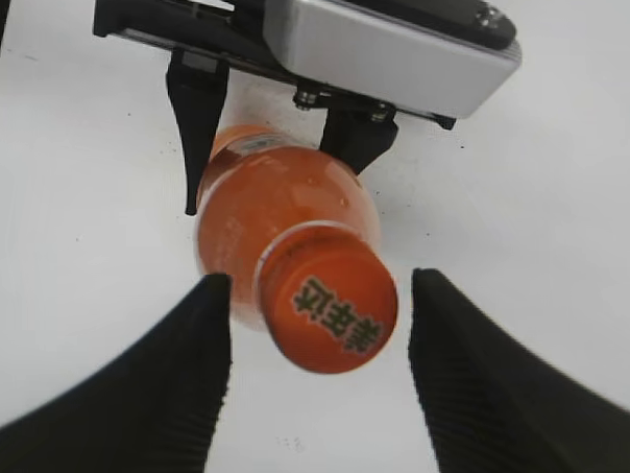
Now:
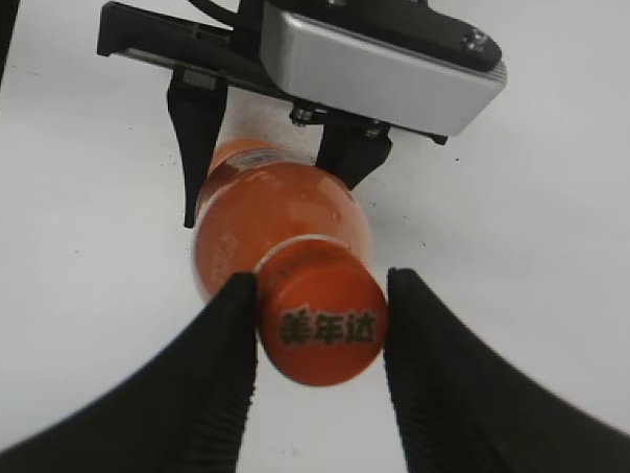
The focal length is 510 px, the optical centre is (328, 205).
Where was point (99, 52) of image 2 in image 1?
[96, 33]
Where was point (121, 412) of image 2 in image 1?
on the gripper
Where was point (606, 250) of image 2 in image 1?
[616, 240]
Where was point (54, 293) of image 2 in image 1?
[53, 283]
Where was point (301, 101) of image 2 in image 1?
[306, 82]
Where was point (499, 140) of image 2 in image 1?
[507, 127]
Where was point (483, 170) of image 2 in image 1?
[490, 159]
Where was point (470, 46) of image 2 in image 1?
[484, 22]
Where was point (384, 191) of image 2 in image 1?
[388, 180]
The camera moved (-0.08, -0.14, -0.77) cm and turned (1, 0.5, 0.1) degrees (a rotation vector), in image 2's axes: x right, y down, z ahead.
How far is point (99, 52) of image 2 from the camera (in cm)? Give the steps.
Same point in image 1: (96, 33)
Lens distortion: small
With the camera's turn undone = (96, 33) rotated by (-1, -0.5, -0.1) degrees = (92, 43)
Disparity in y = 43 − 52 = -9 px, too small to triangulate
Estimated depth ≈ 20.4 cm
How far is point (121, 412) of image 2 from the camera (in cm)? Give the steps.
Same point in image 1: it moves with the camera, so can't triangulate
Estimated depth ≈ 6.8 cm
